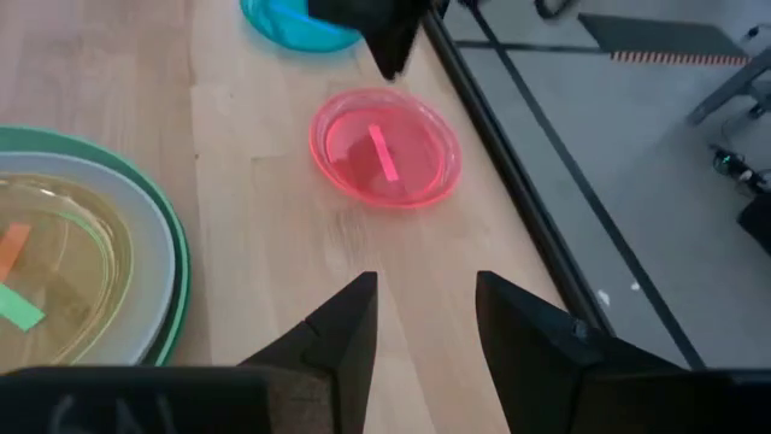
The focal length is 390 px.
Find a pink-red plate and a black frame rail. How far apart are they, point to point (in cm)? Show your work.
Pink-red plate: pixel (386, 148), depth ≈ 40.5 cm
Black frame rail: pixel (518, 181), depth ≈ 40.6 cm
Gap in the image plane ≈ 14.2 cm
Depth gap = 40.6 - 40.5 = 0.1 cm
Straight-line distance = √(gap in the image plane² + depth gap²) = √(14.2² + 0.1²) = 14.2 cm
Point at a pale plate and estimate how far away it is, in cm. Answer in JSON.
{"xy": [146, 229], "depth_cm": 25.5}
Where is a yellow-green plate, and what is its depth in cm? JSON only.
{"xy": [48, 258], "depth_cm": 24.5}
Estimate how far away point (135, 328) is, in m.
0.224
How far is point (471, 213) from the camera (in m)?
0.388
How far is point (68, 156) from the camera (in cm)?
26.9
